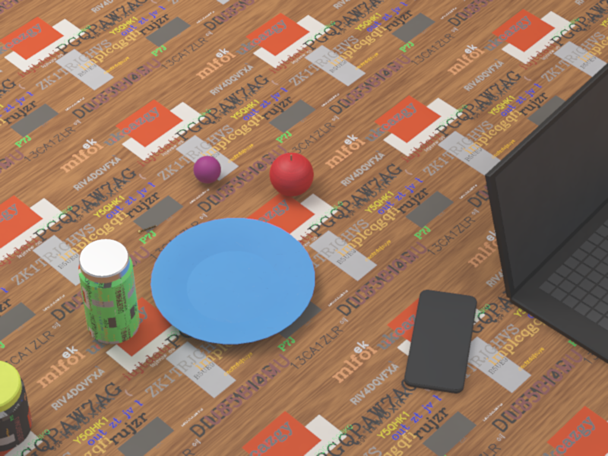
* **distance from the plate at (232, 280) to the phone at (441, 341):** 0.30 meters
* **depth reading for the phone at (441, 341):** 2.21 meters
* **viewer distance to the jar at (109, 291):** 2.14 meters
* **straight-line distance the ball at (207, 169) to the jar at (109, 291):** 0.32 meters
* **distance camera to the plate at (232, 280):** 2.29 meters
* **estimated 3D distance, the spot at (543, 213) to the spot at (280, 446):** 0.47 meters
